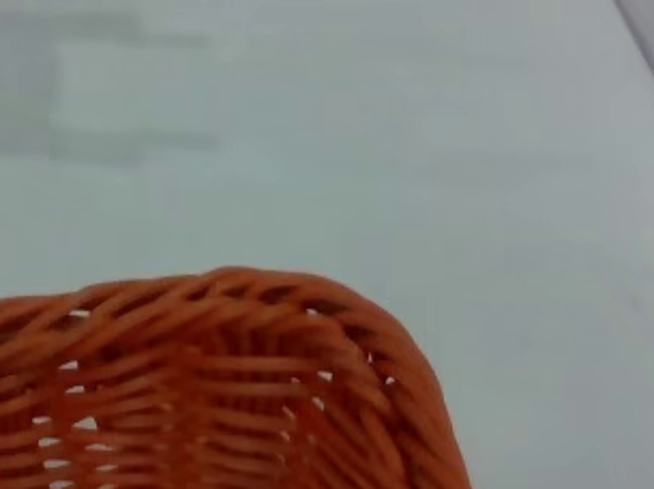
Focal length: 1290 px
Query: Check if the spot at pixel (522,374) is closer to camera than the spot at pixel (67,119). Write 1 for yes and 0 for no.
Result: 1
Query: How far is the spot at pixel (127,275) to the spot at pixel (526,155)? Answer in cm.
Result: around 16.9 cm
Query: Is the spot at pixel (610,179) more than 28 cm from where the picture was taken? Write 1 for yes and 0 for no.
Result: 1
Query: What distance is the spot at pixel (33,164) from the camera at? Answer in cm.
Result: around 44.9 cm
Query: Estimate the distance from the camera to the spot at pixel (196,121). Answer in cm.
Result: around 48.4 cm
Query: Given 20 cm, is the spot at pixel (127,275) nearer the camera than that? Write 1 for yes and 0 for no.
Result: 0
